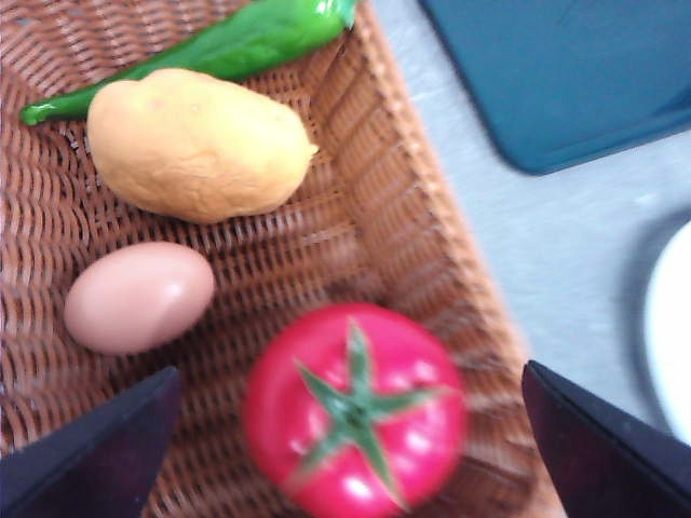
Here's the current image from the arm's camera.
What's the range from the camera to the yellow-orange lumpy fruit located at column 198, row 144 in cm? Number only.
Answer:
20.1
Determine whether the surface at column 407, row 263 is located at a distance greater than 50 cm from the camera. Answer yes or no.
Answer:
No.
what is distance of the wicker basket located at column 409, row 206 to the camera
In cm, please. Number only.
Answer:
22.2
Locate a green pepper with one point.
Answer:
column 232, row 45
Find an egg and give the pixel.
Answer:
column 139, row 297
